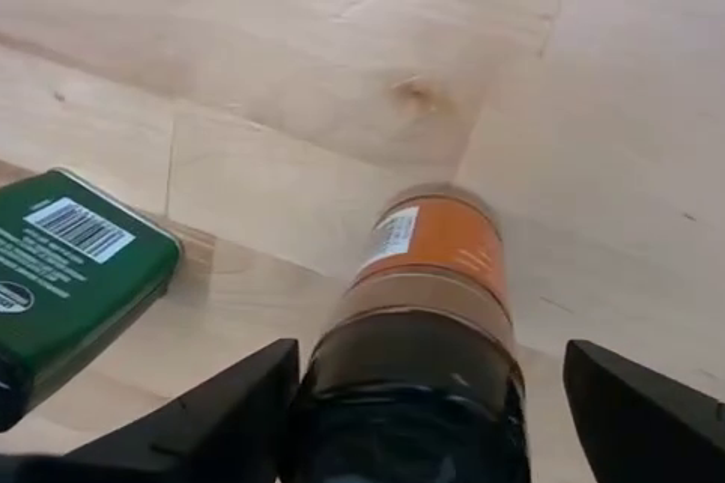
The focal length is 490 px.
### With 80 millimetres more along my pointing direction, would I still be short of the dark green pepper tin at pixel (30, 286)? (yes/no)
No

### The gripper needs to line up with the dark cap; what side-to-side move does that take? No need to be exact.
Left by 4 millimetres

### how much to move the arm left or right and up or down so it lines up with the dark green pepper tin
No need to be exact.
Left by 115 millimetres, up by 2 millimetres

